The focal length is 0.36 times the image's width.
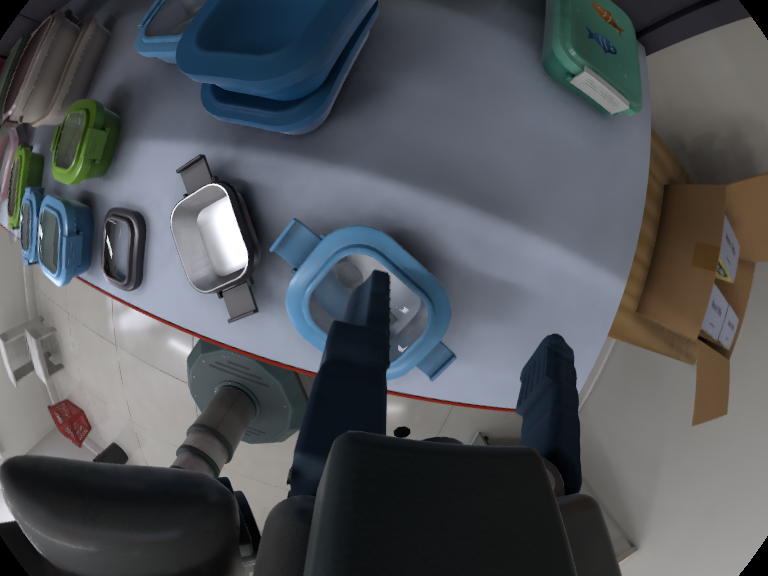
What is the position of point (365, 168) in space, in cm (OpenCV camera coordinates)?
(-1.4, -8.7, 18.8)

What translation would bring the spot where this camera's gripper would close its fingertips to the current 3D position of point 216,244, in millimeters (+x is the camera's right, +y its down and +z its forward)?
(-135, -41, 41)

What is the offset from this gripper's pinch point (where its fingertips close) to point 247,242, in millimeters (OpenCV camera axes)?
(-92, -37, 18)

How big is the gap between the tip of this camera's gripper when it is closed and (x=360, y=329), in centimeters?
6.0

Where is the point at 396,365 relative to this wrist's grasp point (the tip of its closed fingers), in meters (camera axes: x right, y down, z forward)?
(0.008, 0.045, 0.025)

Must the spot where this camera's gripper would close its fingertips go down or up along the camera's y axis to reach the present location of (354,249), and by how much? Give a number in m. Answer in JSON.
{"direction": "up", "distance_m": 0.028}

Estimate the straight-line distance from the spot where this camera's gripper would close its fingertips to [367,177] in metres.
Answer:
0.096

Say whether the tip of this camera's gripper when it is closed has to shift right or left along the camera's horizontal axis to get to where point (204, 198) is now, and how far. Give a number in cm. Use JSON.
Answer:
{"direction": "left", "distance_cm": 13.5}

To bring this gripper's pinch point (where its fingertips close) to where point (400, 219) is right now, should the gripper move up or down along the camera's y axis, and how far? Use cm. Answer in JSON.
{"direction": "up", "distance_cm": 5.6}

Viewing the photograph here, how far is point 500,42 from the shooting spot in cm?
16.2

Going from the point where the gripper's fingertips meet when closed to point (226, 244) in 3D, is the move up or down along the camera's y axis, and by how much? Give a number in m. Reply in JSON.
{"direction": "up", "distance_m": 0.041}

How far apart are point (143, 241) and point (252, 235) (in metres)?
0.129

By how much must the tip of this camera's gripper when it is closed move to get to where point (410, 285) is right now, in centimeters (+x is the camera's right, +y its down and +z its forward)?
(1.6, -0.7, 0.8)

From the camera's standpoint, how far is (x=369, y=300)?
11.3 cm

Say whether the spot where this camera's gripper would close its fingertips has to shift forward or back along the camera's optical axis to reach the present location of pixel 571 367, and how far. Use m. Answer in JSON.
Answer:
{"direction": "back", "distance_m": 0.039}

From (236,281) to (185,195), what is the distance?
3.21 inches

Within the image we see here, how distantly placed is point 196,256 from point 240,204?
0.060 meters

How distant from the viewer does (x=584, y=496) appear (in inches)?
1.70

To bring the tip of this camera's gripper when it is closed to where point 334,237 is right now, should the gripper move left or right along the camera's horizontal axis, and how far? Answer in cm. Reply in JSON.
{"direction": "left", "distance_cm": 2.8}

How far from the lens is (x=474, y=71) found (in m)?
0.170
